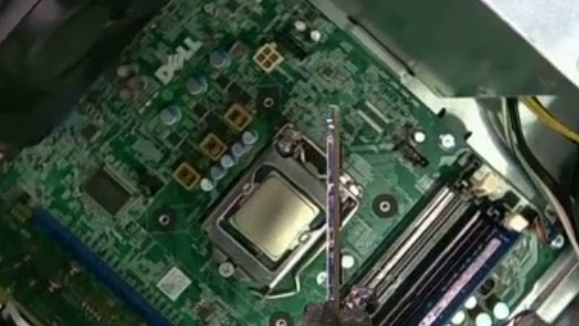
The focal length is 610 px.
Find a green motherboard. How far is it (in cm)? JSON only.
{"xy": [129, 231], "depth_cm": 29.0}
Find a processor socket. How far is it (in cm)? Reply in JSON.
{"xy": [265, 224], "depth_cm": 28.5}
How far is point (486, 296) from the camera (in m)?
0.285
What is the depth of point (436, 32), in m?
0.210
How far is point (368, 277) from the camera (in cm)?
29.0
